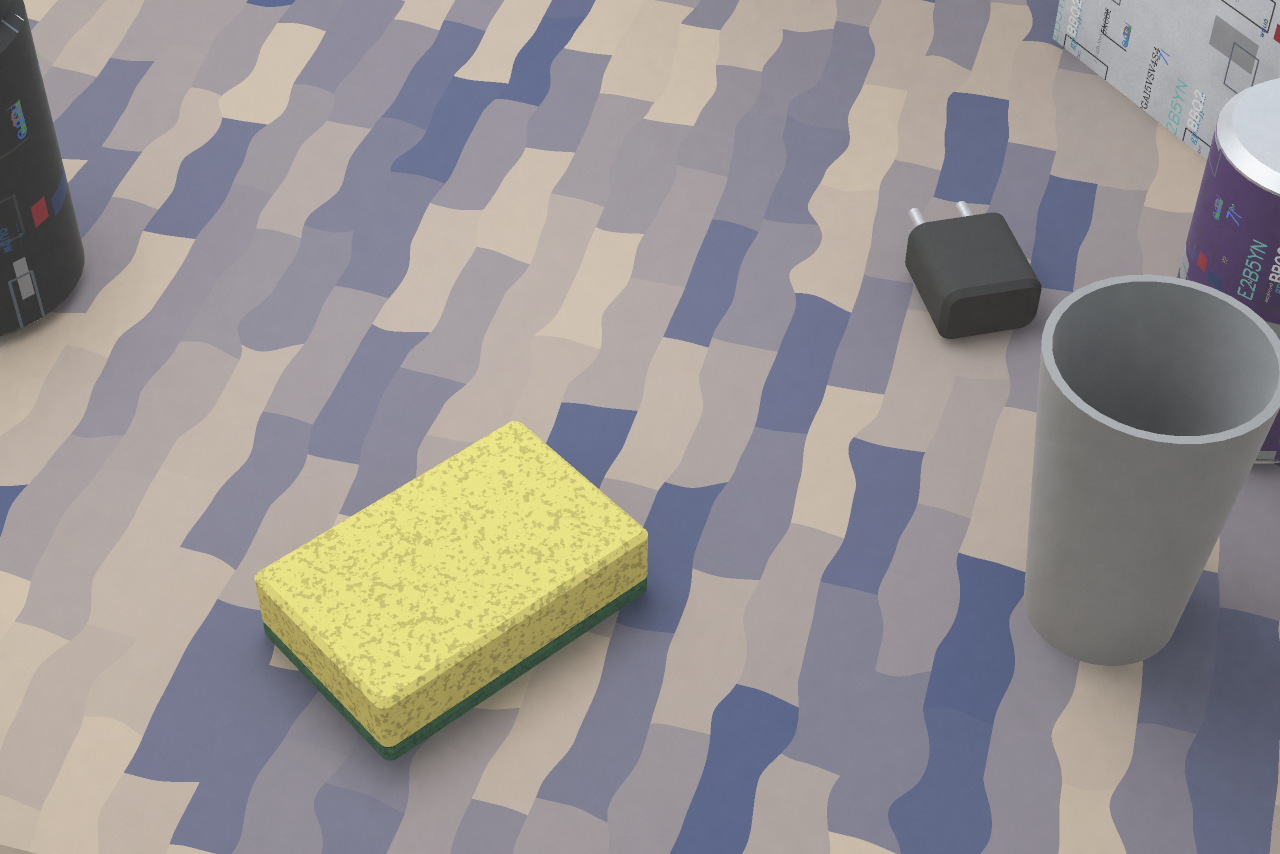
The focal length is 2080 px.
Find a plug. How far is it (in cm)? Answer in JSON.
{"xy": [971, 273], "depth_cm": 75.2}
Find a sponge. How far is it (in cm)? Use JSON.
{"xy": [452, 587], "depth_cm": 64.1}
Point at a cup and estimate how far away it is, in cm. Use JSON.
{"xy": [1130, 485], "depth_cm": 58.9}
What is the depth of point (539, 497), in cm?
66.8
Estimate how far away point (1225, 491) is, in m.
0.596
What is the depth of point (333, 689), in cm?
63.6
